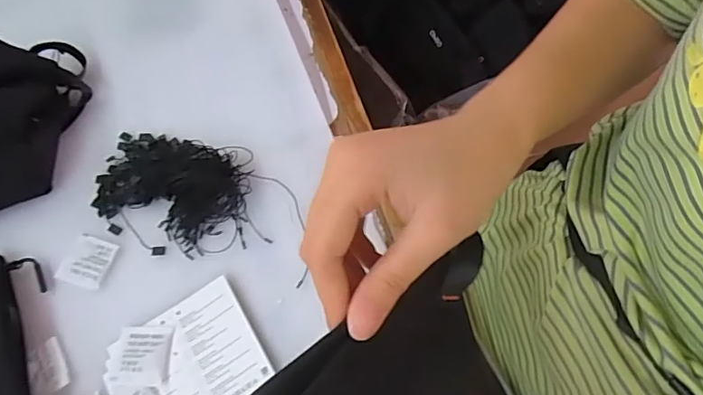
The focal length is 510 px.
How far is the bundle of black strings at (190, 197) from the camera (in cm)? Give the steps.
Edge pixels: (96, 178), (247, 214)
Real span ≈ 12.7 cm
Span in the image = √((247 − 96)² + (214 − 178)²) = 155 px
Depth = focal length × real span ÷ span in the image = 510 × 12.7 ÷ 155 = 41.8 cm
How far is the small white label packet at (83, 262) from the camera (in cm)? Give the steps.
Edge pixels: (100, 238), (74, 287)
Real span ≈ 4.4 cm
Span in the image = √((100 − 74)² + (287 − 238)²) = 55 px
Depth = focal length × real span ÷ span in the image = 510 × 4.4 ÷ 55 = 40.8 cm
